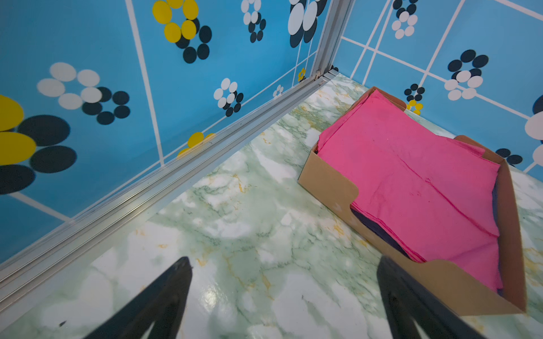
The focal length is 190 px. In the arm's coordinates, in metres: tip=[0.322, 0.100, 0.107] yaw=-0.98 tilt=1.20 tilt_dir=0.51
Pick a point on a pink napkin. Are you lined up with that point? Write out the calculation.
Pink napkin: pixel (423, 178)
Spot straight below the gripper: (260, 298)
Gap right in the image ≈ 0.189 m
Gap up in the image ≈ 0.111 m
Image right, in the arm's axes = (cos(yaw), sin(yaw)) = (cos(-0.98), sin(-0.98)) = (0.557, -0.830)
Image up, in the arm's axes = (-sin(yaw), cos(yaw)) = (0.830, 0.557)
Move = gap right × image right + gap up × image up = 0.189 × (0.557, -0.830) + 0.111 × (0.830, 0.557) = (0.197, -0.095) m
New position = tip + move = (0.322, 0.100) + (0.197, -0.095) = (0.519, 0.005) m
Distance to move = √(0.197² + (-0.095)²) = 0.219 m
Lined up (within 0.02 m)? 0.219 ≥ 0.02, so no
